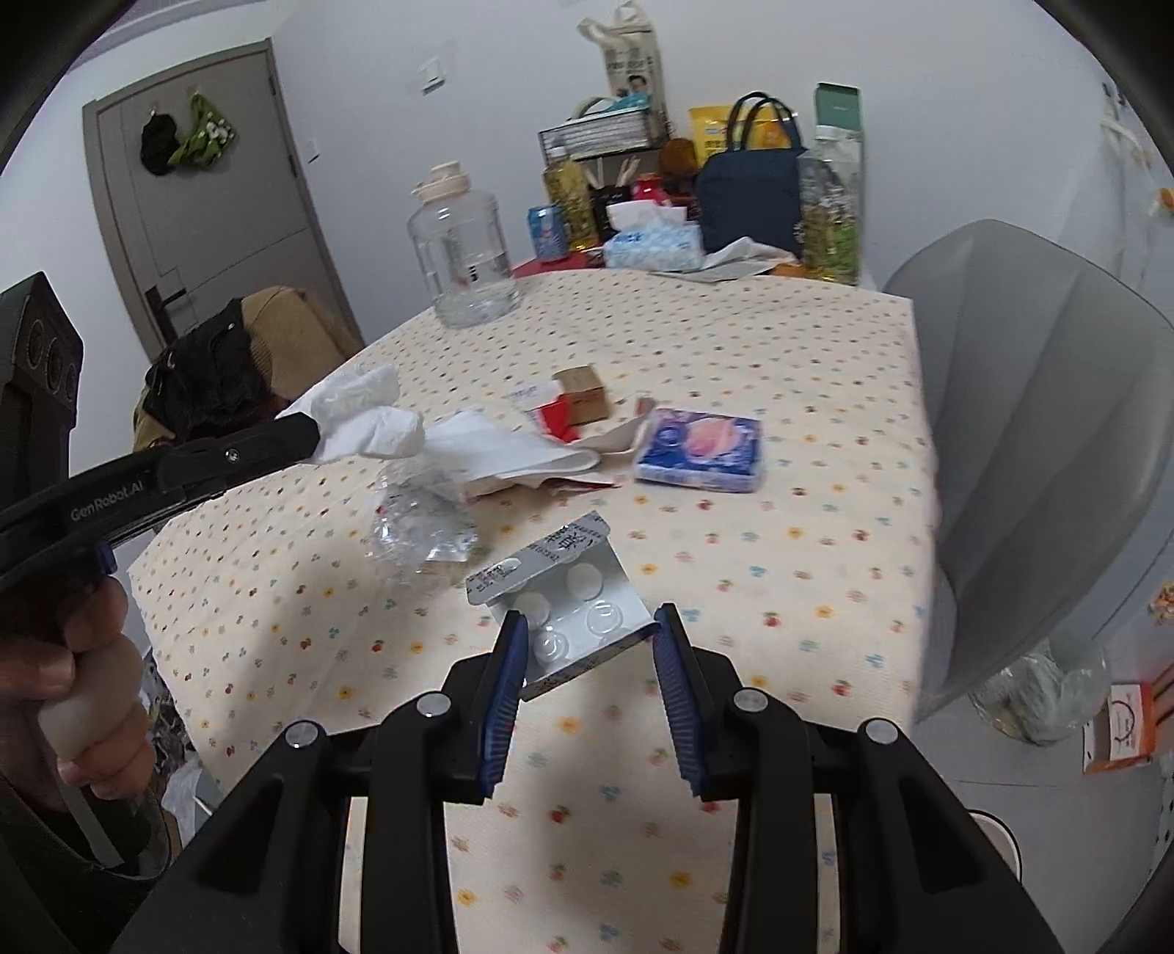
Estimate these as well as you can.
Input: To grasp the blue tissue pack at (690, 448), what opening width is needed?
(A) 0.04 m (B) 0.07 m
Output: (B) 0.07 m
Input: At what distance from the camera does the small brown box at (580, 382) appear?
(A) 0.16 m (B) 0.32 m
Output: (B) 0.32 m
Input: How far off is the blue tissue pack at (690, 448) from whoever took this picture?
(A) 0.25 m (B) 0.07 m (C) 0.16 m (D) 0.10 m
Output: (A) 0.25 m
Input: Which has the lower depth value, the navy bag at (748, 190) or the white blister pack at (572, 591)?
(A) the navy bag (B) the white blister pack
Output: (B) the white blister pack
